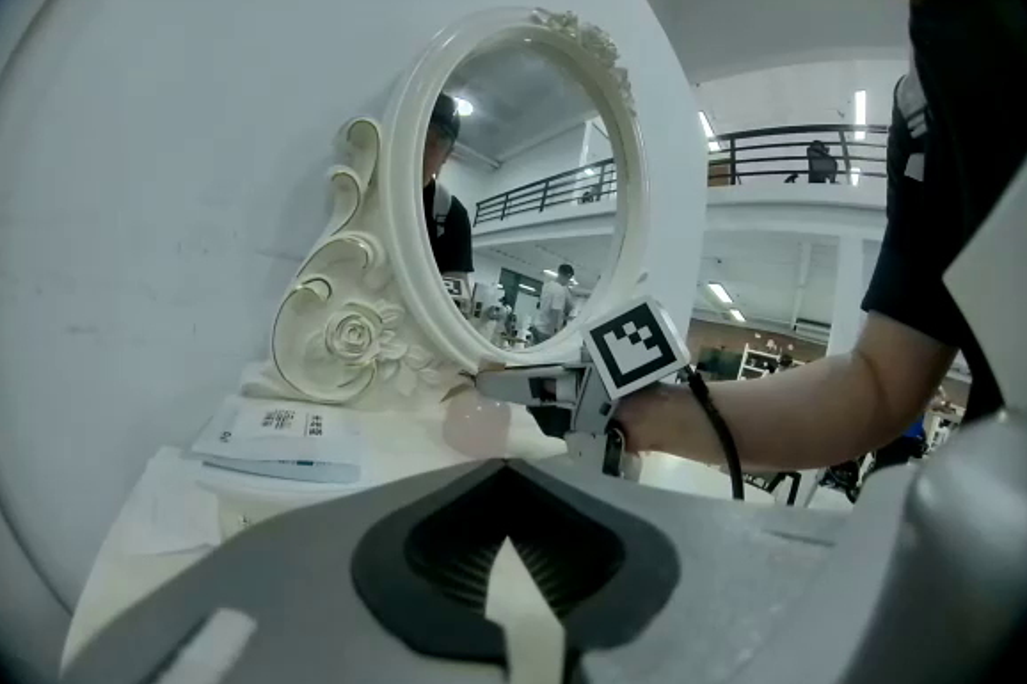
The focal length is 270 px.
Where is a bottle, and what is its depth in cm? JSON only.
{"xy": [477, 421], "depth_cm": 27.3}
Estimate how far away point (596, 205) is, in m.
0.509
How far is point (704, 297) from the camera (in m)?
3.949
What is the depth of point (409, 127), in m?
0.251
